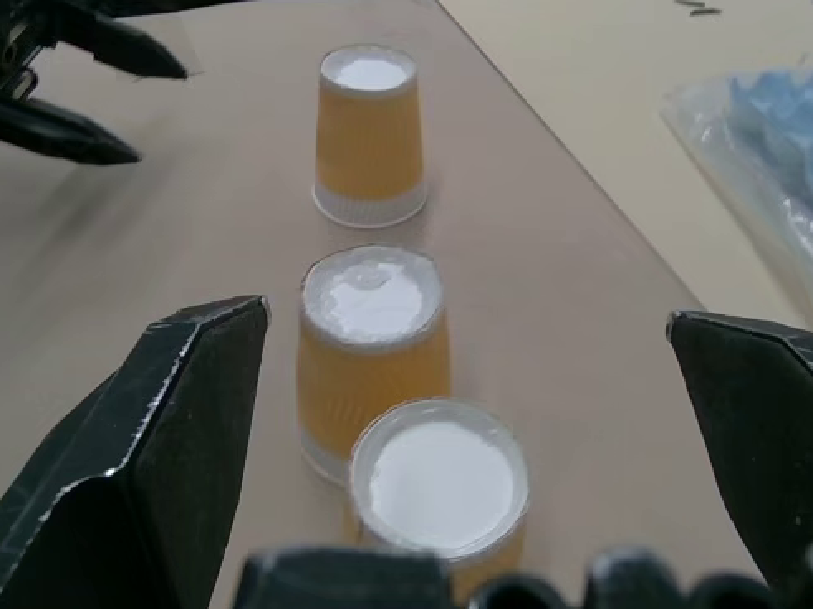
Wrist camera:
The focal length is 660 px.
How wide is the cup at pixel [370, 187], so I know how far to open the claw? -> 5.8 centimeters
Okay, and how long is the cup at pixel [370, 187]? -> 10.3 centimeters
